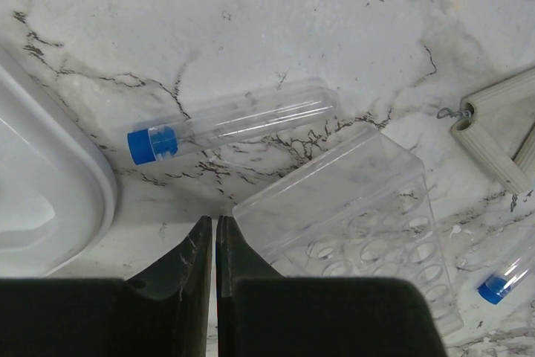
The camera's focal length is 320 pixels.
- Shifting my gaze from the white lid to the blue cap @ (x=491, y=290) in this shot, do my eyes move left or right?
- right
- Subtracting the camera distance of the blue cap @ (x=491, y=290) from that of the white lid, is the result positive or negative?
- negative
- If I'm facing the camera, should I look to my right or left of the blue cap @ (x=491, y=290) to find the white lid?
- right
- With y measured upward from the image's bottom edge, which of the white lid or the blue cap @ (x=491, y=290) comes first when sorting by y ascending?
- the blue cap
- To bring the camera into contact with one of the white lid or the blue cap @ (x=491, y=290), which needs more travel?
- the blue cap
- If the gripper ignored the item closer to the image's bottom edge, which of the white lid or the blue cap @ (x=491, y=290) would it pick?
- the white lid
